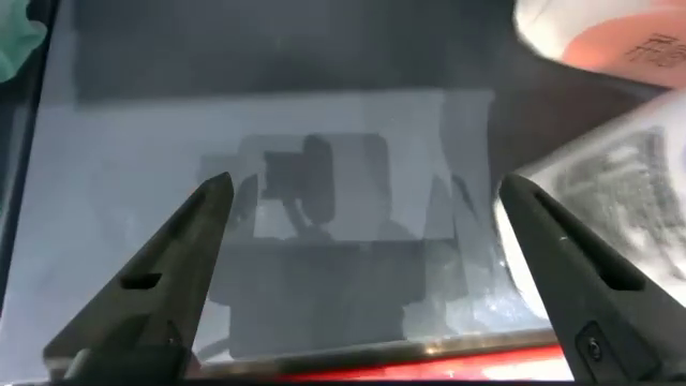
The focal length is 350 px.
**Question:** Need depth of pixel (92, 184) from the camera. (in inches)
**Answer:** Its depth is about 6.8 inches.

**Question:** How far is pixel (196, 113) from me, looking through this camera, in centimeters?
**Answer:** Approximately 19.1 centimeters.

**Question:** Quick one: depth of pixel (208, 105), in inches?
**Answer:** Approximately 7.6 inches.

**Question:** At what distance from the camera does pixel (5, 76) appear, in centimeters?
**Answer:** It's 18.2 centimeters away.

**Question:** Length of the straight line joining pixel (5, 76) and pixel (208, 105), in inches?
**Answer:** It's about 4.1 inches.

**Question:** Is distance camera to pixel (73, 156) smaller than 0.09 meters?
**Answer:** No.

